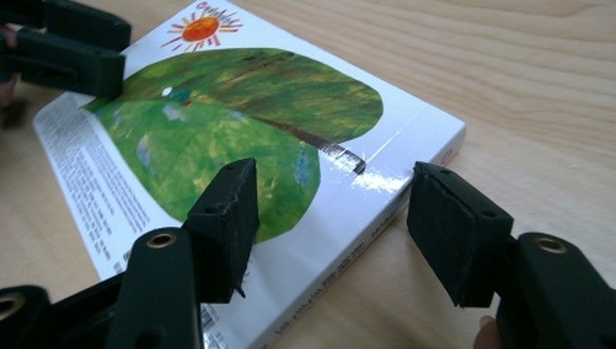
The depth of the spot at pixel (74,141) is 0.159 m.
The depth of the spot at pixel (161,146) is 0.131 m.
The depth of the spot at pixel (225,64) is 0.161 m.
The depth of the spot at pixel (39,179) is 0.162 m.
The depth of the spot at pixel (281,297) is 0.084 m.
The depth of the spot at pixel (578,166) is 0.110 m.
